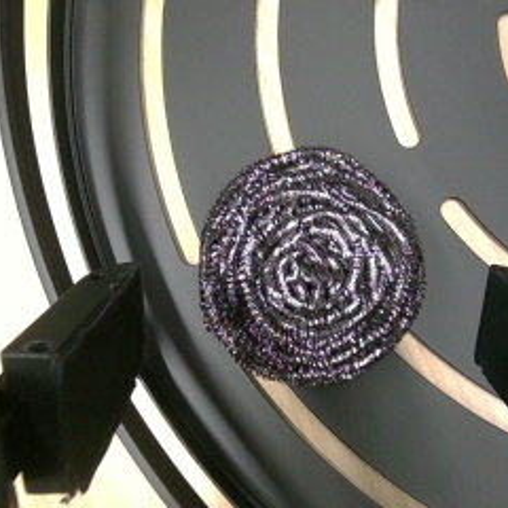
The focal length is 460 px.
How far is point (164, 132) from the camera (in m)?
0.158
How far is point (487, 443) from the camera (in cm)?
14.5
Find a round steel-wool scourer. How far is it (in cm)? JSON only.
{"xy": [312, 274], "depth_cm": 11.4}
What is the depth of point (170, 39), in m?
0.160
